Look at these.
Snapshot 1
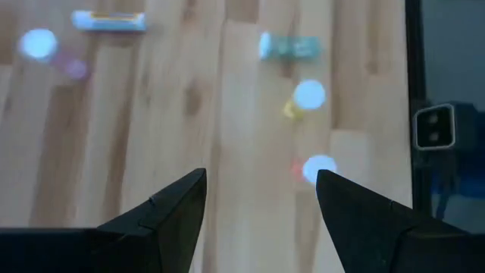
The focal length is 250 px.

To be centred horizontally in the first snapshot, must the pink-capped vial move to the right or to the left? right
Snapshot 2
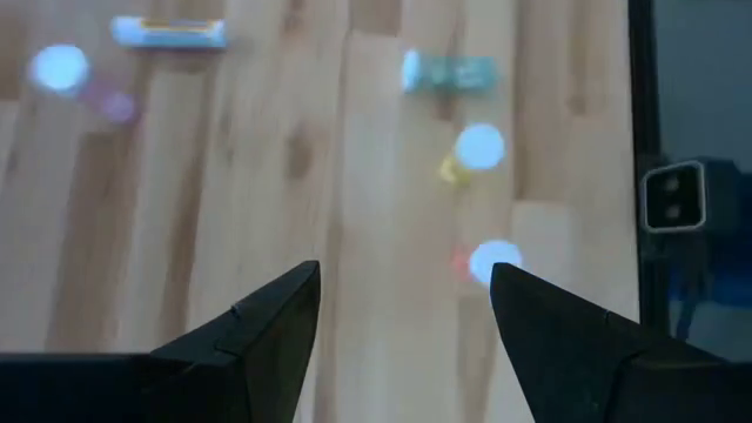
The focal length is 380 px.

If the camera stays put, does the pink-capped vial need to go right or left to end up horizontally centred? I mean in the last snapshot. right
